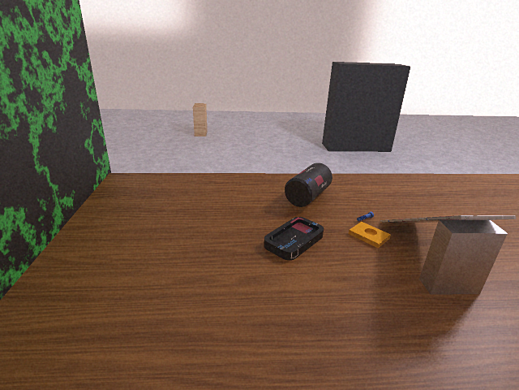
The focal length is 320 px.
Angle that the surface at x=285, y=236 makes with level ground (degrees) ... 1
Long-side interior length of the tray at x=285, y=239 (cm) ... 9.5
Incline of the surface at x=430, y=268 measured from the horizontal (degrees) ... 90
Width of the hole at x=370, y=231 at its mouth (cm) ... 2.3
